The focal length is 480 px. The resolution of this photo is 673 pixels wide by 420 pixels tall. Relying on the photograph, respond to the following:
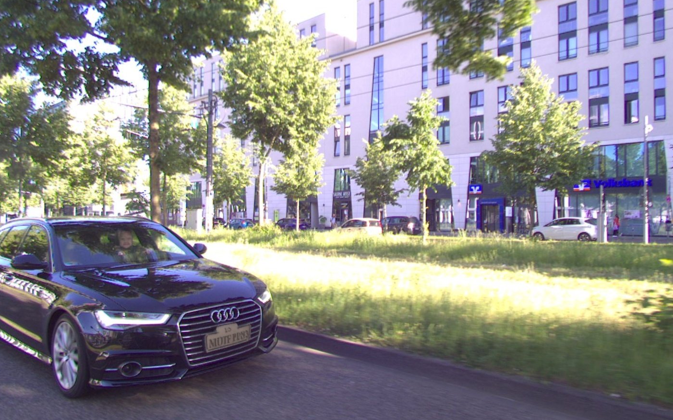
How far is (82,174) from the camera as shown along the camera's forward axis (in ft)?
125

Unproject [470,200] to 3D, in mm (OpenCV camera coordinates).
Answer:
(12513, -880, 44666)

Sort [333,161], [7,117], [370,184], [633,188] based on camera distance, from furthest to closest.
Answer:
[333,161] → [633,188] → [370,184] → [7,117]

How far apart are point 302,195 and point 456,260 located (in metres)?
24.9

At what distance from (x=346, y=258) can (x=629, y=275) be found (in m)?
7.89

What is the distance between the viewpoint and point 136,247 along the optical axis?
618 centimetres

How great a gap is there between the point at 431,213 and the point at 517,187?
2344cm

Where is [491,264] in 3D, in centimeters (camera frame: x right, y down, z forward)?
(457, 155, 1412)

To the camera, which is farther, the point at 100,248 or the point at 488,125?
the point at 488,125

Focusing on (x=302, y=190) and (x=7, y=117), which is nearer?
(x=7, y=117)

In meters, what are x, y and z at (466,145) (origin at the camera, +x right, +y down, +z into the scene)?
(12.16, -5.89, 44.51)

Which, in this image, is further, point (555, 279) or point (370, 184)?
point (370, 184)

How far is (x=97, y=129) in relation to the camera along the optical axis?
38989 mm

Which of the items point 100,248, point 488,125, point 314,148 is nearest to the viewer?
point 100,248

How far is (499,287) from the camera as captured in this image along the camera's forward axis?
889cm

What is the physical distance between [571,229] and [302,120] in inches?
667

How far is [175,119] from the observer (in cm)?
3127

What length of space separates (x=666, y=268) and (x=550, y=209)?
29344 mm

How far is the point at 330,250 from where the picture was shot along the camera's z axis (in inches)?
731

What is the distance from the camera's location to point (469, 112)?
44708 mm

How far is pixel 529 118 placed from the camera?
26.3 m

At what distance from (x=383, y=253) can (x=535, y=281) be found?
7.27 m

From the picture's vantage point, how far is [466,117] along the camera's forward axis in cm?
4462
